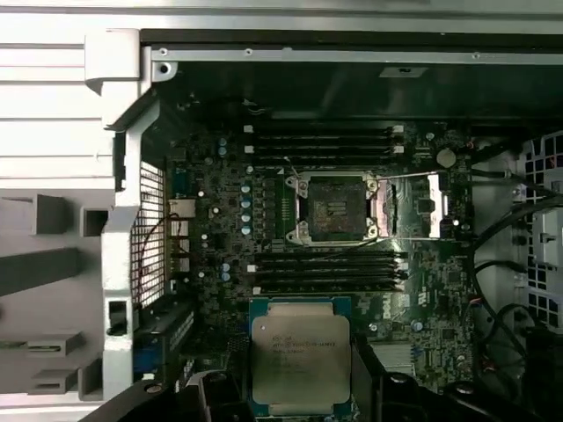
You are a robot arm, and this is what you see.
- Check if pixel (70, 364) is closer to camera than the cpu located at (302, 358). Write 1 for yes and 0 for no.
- 0
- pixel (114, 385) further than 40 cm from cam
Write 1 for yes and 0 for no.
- 0
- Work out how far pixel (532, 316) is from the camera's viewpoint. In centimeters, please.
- That's 35.4 cm.
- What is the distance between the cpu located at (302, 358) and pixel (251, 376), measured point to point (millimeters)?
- Somewhere around 23 mm.
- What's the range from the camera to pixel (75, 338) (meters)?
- I'd estimate 0.350 m.
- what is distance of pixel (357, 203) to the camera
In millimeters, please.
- About 355 mm.
